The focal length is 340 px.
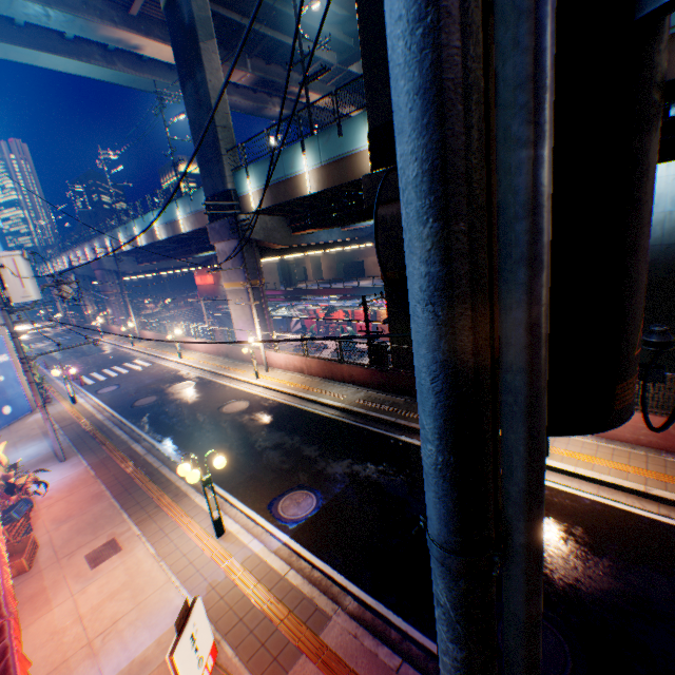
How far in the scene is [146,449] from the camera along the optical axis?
42.6 feet

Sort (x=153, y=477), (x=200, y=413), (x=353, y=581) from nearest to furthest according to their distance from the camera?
(x=353, y=581)
(x=153, y=477)
(x=200, y=413)

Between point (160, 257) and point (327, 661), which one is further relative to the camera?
point (160, 257)

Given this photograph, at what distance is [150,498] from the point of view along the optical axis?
1012cm

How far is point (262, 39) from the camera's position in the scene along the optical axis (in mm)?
29641

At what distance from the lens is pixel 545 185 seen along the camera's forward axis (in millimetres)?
812

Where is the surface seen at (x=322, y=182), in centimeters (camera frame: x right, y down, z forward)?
(-77, -779, 1702)

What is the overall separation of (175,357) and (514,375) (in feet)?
94.0

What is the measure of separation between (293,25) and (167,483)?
106 feet

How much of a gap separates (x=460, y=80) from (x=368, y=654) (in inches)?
294

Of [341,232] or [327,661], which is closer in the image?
[327,661]

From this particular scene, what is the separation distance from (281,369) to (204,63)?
60.2ft

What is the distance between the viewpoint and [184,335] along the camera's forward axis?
91.9 ft

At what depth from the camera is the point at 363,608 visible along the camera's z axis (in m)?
6.43

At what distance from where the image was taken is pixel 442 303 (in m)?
0.84

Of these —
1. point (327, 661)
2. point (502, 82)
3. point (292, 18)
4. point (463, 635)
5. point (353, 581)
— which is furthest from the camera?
point (292, 18)

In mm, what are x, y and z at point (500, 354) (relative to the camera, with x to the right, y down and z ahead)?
(475, 51, 984)

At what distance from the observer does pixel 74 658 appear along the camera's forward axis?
607 cm

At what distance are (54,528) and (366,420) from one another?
10035 millimetres

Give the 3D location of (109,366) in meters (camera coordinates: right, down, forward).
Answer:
(-18.40, 2.34, 27.20)

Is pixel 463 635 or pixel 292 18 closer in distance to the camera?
pixel 463 635

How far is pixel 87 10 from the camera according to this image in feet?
72.9

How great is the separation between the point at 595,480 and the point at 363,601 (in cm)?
652
